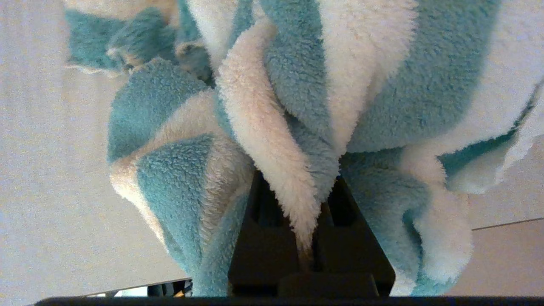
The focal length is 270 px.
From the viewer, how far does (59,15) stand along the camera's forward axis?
0.164 metres

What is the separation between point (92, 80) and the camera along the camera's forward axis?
0.568ft

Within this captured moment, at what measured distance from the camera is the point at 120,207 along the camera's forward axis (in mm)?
188

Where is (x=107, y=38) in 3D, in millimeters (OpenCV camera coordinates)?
(-100, -70, 164)

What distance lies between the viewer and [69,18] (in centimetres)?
16.3

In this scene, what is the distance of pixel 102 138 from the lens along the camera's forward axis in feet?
0.592

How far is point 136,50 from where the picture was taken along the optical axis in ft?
0.524

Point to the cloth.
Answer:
(297, 84)

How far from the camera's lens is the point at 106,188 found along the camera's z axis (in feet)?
0.614

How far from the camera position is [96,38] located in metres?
0.164

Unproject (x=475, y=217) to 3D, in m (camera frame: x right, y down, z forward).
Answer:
(0.131, 0.041, 0.176)
